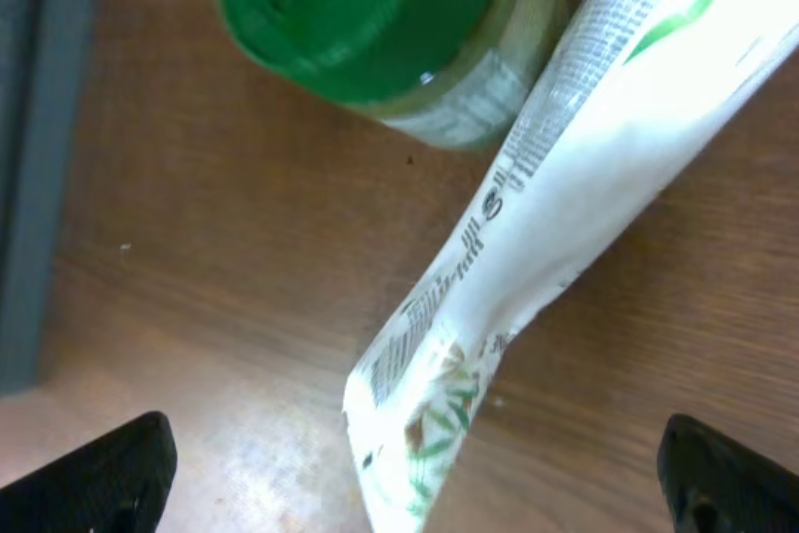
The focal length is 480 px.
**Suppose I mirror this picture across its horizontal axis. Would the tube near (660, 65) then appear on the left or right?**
right

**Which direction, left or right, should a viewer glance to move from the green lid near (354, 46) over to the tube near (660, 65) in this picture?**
right

